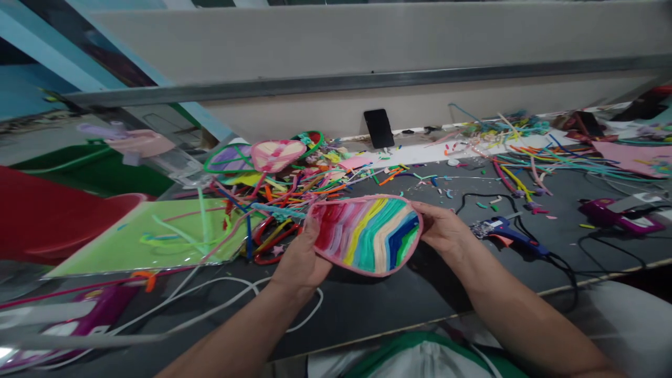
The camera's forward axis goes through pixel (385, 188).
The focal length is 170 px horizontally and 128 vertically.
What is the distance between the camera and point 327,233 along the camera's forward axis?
260 mm

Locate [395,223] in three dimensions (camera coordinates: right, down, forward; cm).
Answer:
(1.7, 7.8, 28.1)

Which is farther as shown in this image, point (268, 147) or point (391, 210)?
point (268, 147)

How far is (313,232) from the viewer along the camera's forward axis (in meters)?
0.233

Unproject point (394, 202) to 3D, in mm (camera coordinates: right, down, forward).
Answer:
(15, 31, 277)

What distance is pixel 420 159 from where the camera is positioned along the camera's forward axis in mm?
564

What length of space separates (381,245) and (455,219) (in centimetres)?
13.3

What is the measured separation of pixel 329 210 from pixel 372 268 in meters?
0.140

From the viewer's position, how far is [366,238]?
0.275m

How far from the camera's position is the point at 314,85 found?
0.412 meters

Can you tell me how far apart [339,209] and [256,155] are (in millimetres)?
408

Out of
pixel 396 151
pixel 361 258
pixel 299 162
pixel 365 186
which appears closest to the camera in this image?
pixel 361 258

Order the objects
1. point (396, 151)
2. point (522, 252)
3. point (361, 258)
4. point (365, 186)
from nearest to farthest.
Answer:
point (361, 258) < point (522, 252) < point (365, 186) < point (396, 151)

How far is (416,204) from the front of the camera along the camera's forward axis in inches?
10.78

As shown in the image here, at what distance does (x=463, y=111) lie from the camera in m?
0.607

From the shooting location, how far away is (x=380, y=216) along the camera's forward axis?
0.910ft

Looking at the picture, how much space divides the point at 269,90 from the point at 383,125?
0.322 m

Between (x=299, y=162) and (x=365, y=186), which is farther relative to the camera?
(x=299, y=162)

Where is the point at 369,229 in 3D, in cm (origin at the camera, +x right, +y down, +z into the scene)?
(-2.6, 9.1, 27.6)

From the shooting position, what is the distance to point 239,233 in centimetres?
36.3

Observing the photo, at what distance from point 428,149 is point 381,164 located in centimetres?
20.6

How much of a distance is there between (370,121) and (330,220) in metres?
0.478

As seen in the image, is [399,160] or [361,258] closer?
[361,258]
